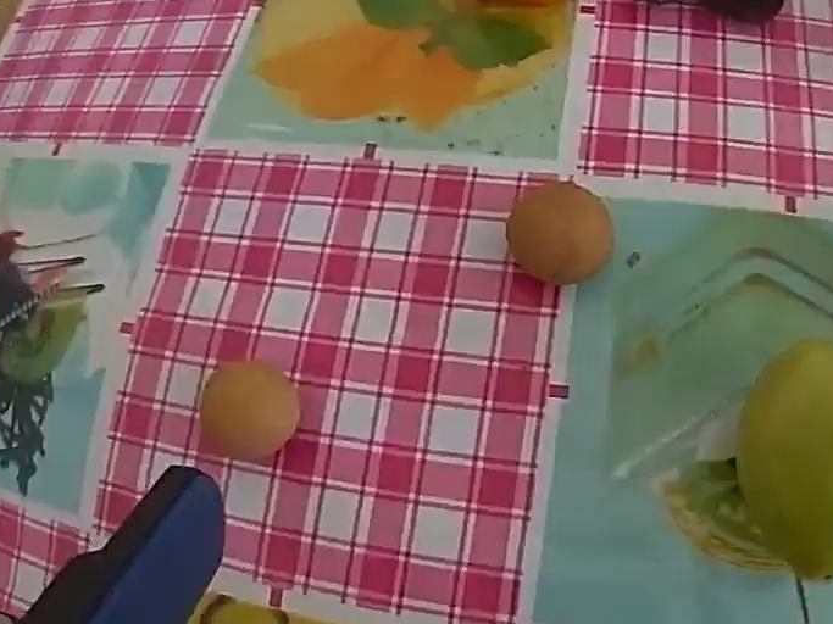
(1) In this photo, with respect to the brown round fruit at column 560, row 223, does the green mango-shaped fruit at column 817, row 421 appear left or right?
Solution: right
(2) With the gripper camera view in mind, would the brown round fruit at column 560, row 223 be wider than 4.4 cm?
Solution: Nope
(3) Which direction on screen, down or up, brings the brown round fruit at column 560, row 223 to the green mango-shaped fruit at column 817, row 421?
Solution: down
